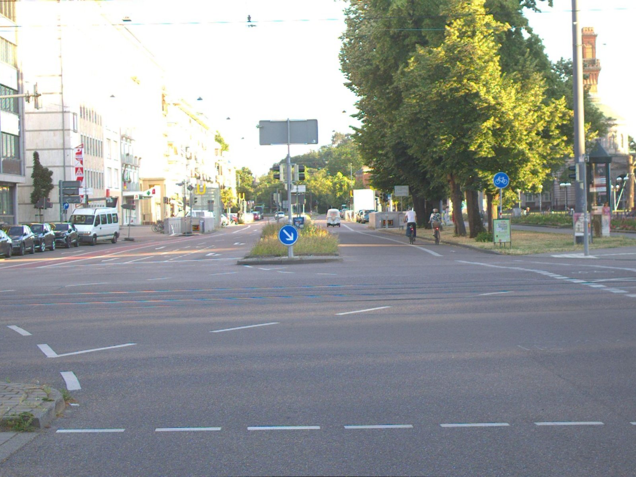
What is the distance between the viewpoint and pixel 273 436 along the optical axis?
9.66 metres

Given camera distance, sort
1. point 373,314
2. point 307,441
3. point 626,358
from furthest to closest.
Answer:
1. point 373,314
2. point 626,358
3. point 307,441

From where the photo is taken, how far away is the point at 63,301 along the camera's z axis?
24.3 metres

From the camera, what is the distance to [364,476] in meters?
8.26

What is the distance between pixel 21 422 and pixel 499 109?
48608 mm

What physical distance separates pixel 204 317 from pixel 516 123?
3913 centimetres

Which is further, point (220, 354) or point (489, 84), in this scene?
point (489, 84)

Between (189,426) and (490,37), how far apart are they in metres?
49.4

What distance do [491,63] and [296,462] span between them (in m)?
50.5

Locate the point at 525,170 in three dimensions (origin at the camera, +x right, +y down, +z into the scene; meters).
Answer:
(8.92, -2.90, 58.64)

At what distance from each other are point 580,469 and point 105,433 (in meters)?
3.53

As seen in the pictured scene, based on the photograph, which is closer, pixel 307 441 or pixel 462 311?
pixel 307 441

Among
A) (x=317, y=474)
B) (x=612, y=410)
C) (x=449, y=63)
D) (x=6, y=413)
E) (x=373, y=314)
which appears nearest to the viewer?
(x=317, y=474)

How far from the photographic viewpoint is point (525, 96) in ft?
185

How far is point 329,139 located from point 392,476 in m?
38.3

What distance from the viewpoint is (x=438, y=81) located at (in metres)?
61.9

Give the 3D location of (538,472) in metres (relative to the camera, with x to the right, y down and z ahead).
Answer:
(1.36, 1.43, 8.41)

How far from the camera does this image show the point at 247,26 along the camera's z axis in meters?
28.8

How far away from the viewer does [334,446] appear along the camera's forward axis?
928 cm

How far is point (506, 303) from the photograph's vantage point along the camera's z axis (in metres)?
21.1

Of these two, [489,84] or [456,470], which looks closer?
[456,470]

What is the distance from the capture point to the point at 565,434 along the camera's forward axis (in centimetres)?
979

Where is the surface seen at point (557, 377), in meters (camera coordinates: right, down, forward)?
(2.29, 1.32, 12.98)
